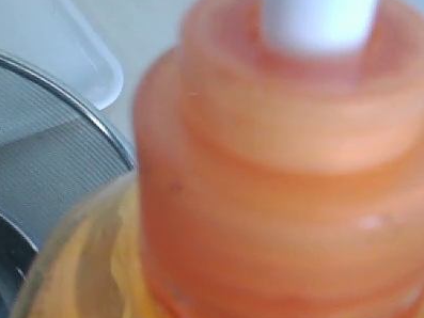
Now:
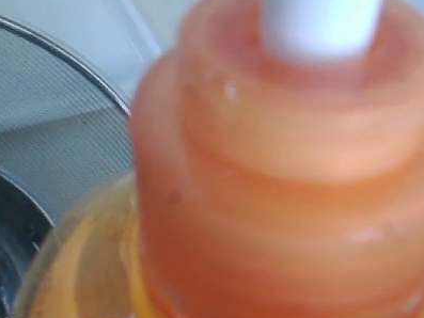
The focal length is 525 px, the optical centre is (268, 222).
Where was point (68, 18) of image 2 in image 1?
[2, 36]
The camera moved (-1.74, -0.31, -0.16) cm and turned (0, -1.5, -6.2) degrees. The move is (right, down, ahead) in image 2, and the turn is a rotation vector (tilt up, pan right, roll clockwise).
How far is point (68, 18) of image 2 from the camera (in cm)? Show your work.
In image 1: (2, 36)
Lens distortion: small
With the camera's turn undone = (2, 36) rotated by (0, 1.5, 6.2) degrees = (40, 12)
Shift in x = 40 - 68 = -28 px
Pixels from centre = 40 - 268 = -228 px
Depth = (focal length * move right - pixels from centre * move ahead) / shift = (525 * (-1.74) - (-228) * (-0.16)) / (-28) = (-913.5 - 36.48) / (-28) = -949.98 / (-28) = 33.9 cm
